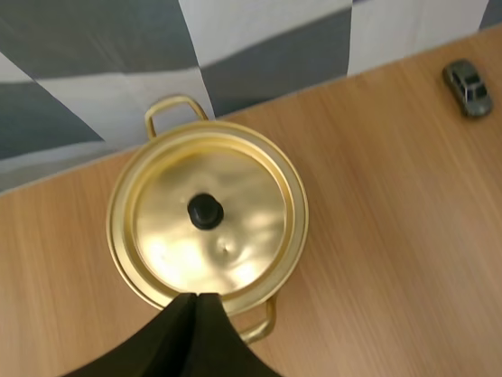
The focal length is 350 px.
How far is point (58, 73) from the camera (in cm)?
33.0
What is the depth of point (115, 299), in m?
0.364
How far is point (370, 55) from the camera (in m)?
0.390
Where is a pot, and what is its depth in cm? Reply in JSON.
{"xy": [209, 218], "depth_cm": 27.7}
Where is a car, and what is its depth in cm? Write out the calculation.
Position in the image: (468, 88)
Edges: (452, 62), (485, 116)
Size in pixels = √((485 − 452)² + (116 − 62)²) = 63 px
True size ≈ 6.9 cm
Depth = focal length × true size ÷ size in pixels = 350 × 6.9 ÷ 63 = 38.3 cm
